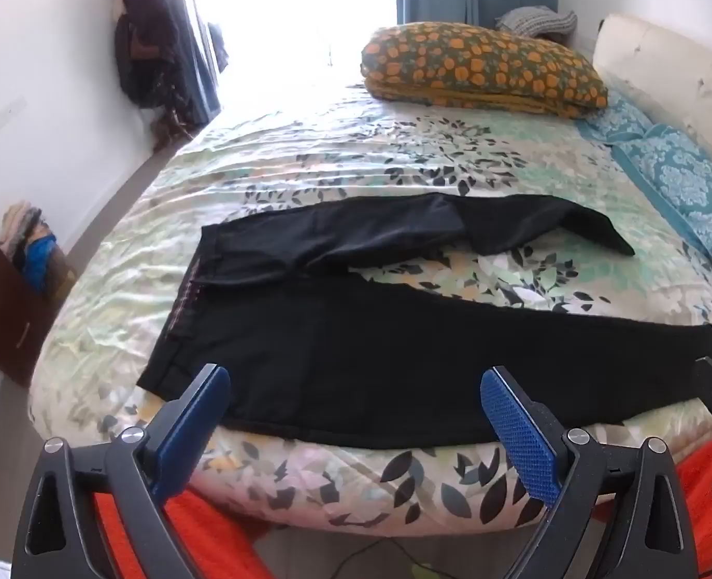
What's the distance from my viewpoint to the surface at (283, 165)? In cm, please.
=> 73.6 centimeters
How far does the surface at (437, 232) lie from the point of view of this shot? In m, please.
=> 0.490 meters
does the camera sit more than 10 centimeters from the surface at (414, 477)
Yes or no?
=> Yes
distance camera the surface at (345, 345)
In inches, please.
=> 15.2 inches
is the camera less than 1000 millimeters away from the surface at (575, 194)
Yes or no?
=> Yes
